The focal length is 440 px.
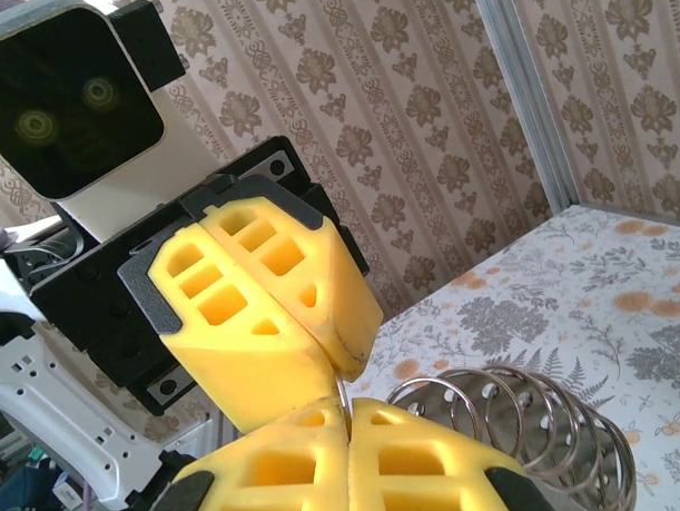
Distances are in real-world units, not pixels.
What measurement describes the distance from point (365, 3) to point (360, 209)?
0.34 meters

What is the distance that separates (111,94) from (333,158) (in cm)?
64.0

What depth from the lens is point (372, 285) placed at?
0.83 m

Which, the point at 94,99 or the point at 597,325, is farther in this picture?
the point at 597,325

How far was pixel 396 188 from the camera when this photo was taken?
78.7 centimetres

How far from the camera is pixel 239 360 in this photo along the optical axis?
0.310 ft

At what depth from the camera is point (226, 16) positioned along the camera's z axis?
65.6cm

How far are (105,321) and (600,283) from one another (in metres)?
0.62

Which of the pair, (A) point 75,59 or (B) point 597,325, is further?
(B) point 597,325

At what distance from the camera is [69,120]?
0.12 meters

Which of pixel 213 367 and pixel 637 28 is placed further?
pixel 637 28

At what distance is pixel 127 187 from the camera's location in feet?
0.46

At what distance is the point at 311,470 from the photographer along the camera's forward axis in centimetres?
7.2

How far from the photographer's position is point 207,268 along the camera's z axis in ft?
0.38

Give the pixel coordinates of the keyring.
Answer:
[514,423]

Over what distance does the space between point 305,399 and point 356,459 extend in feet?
0.11

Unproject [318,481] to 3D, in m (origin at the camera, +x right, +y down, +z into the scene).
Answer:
(-0.003, 0.032, 0.061)

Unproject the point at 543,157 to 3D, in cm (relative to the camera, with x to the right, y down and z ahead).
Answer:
(38.6, -18.5, 81.5)
